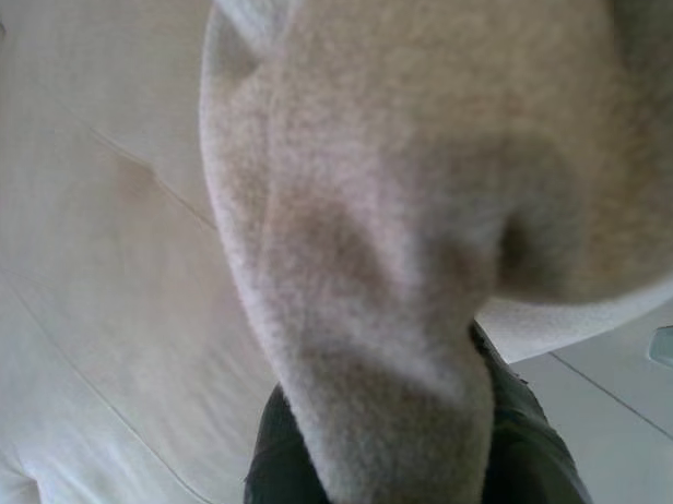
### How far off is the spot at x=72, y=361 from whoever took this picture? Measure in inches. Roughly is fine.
Its depth is about 22in.

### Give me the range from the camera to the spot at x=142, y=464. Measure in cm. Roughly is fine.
Somewhere near 51cm.

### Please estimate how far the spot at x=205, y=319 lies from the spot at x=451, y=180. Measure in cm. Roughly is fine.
Around 41cm, point to point.

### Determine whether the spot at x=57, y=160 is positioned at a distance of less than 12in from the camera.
No

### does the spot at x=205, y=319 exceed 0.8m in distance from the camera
No

